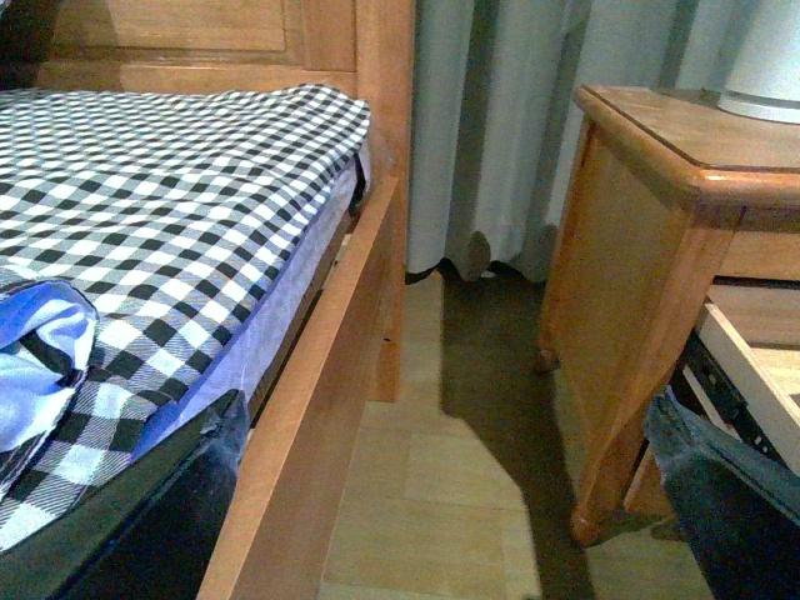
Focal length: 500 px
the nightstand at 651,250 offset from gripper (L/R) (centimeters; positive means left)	-22.5
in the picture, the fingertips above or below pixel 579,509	above
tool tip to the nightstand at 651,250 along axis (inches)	13.6
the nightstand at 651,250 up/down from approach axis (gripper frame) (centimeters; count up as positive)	-11.5
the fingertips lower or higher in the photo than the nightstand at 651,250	lower
